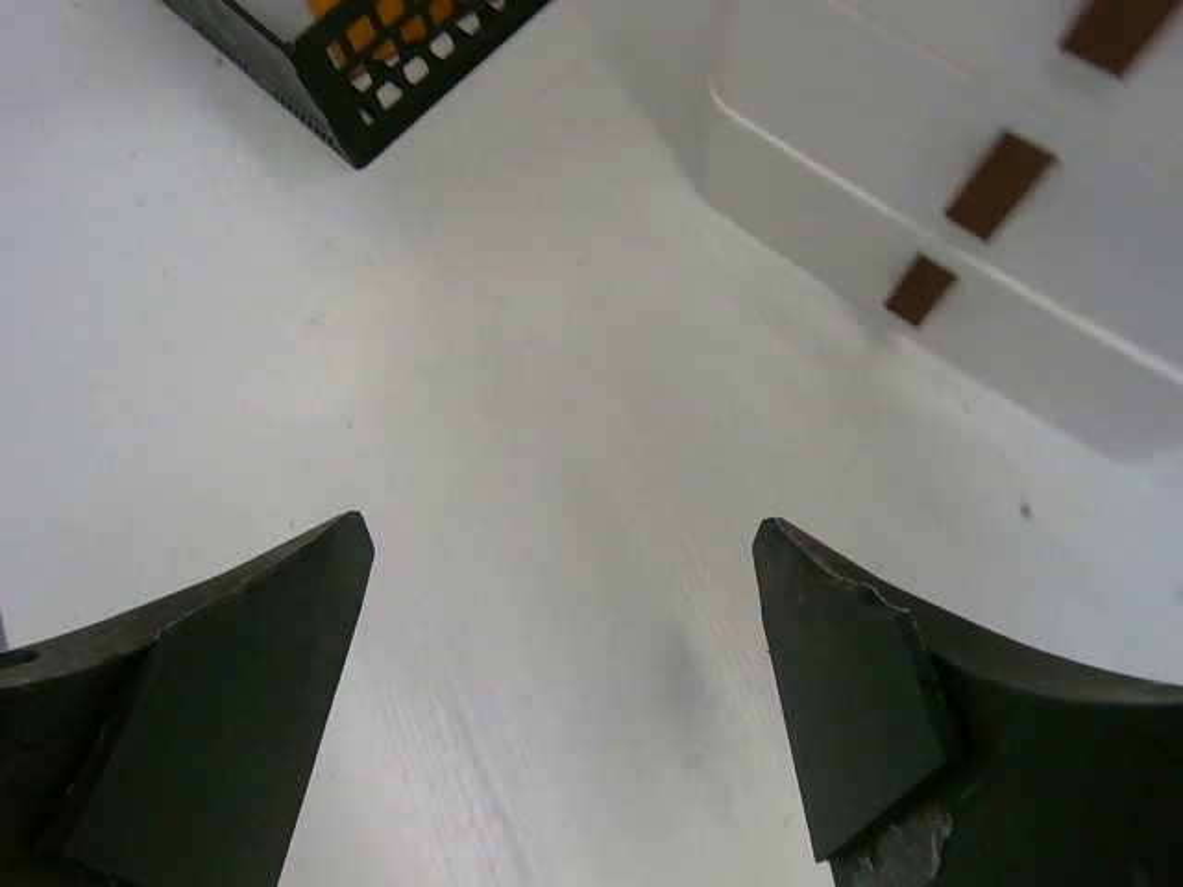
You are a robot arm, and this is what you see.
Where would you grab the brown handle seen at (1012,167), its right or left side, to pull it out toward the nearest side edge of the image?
Right
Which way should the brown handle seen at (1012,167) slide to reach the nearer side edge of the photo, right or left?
Right
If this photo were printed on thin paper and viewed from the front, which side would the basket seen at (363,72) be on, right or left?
Left
